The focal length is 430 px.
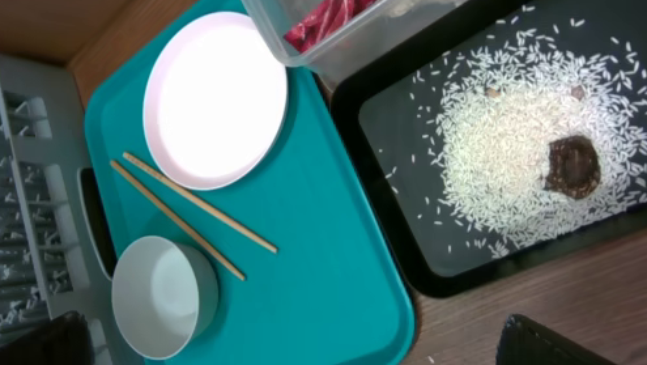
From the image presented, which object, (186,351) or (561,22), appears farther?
(186,351)

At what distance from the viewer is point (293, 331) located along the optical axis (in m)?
0.396

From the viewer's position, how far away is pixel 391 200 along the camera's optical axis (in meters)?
0.365

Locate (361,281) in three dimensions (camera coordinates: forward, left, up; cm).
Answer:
(37.3, -3.2, -8.6)

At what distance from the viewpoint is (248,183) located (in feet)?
1.404

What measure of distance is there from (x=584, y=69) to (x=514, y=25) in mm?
61

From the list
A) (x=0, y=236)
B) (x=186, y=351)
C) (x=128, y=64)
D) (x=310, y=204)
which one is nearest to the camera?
(x=310, y=204)

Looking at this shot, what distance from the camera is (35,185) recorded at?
449mm

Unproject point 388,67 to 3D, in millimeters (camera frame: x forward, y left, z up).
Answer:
(356, -53, 95)

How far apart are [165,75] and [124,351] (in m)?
0.304

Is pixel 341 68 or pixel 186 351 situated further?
pixel 186 351

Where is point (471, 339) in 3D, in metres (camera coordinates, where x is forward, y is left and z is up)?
(0.338, -0.114, -0.122)

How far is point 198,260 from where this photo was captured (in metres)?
0.401

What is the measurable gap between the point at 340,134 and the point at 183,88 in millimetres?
204

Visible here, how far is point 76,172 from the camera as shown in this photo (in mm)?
492

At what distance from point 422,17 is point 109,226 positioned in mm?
409

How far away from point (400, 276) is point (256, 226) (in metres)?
0.151

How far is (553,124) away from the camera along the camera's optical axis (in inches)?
12.62

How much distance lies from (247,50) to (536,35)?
0.260 metres

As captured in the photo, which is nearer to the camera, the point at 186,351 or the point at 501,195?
the point at 501,195

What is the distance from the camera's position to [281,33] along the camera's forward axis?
33.5cm

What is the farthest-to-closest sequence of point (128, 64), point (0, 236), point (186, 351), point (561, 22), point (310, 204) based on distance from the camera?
point (0, 236), point (128, 64), point (186, 351), point (310, 204), point (561, 22)

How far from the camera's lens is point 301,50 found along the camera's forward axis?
0.328 metres
